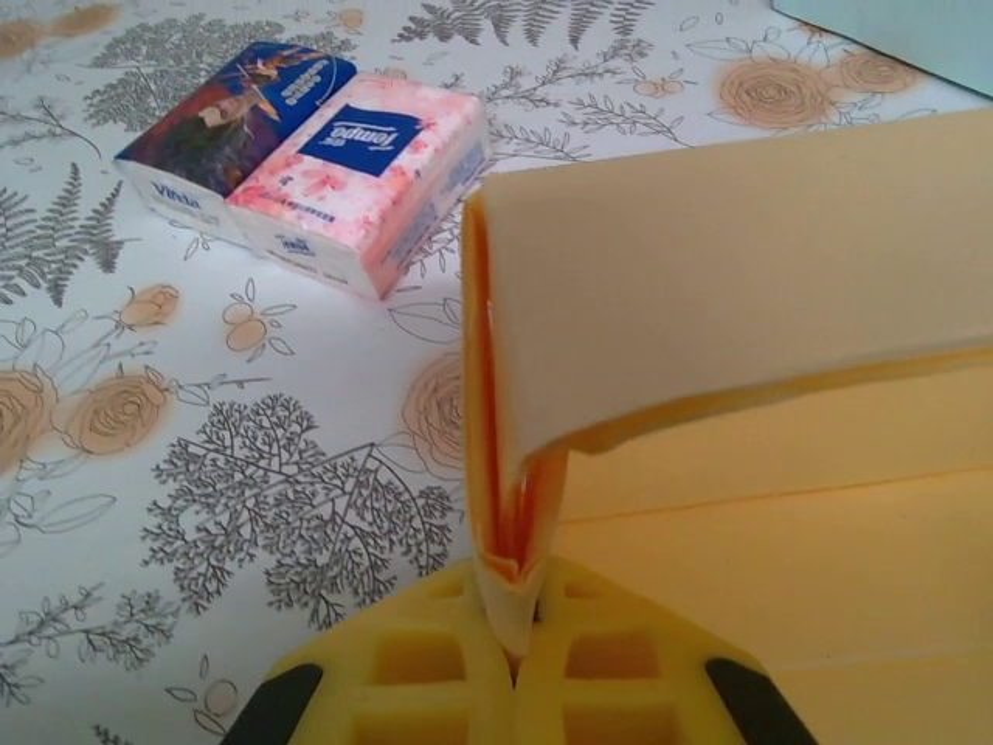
**If y coordinates were measured upward from the bottom edge of the photo, which of the yellow-orange paper box blank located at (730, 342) or the pink tissue pack would have the larger y?**
the pink tissue pack

**To crop this photo so the pink tissue pack is cut out but the yellow-orange paper box blank stays in, which side should be trimmed: left or right?**
left

**Raising the minimum range of a depth filter until one of the yellow-orange paper box blank or the pink tissue pack is dropped, which goes first?**
the yellow-orange paper box blank

**If you subtract the horizontal image position of the pink tissue pack from that of the yellow-orange paper box blank, measured from the left edge, is the result positive?**
yes

**In pixel coordinates where y counts downward from the top row, which of the pink tissue pack or the yellow-orange paper box blank has the larger y value?**
the yellow-orange paper box blank

**To get the pink tissue pack sharp after focusing on the yellow-orange paper box blank, would the focus have to move closer in?**
no

